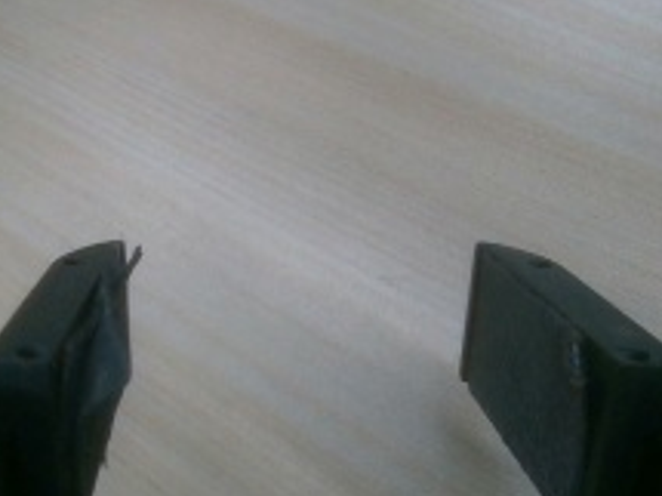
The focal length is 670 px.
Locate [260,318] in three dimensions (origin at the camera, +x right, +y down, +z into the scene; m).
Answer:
(-0.015, 0.015, 0.138)

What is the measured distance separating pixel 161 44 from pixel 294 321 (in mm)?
84

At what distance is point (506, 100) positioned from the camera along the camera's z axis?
0.157 meters

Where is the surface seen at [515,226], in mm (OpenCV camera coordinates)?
(37, -4, 144)

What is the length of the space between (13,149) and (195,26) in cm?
5.7

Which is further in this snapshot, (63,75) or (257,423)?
(63,75)

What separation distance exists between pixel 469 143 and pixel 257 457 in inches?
3.20

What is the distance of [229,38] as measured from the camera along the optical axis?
0.169 meters

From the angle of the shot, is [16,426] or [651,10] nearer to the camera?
[16,426]

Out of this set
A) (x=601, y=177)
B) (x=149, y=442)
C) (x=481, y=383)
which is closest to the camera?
(x=481, y=383)

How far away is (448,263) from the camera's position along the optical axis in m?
0.142

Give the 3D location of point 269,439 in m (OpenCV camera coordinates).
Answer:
(-0.012, 0.037, 0.128)

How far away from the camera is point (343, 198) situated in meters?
0.149

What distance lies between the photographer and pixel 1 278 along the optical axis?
5.65 inches

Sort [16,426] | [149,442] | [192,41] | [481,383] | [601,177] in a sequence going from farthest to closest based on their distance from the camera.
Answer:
1. [192,41]
2. [601,177]
3. [149,442]
4. [481,383]
5. [16,426]

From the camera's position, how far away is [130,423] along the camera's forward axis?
13.0 centimetres

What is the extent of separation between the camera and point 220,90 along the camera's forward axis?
0.533ft

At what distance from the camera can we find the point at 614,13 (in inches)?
6.52

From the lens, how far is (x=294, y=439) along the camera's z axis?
5.03 inches

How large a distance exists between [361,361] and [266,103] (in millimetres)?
67

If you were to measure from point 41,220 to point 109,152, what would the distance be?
0.023 m

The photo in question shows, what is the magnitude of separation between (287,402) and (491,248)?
0.053 meters

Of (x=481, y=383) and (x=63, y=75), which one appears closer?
(x=481, y=383)
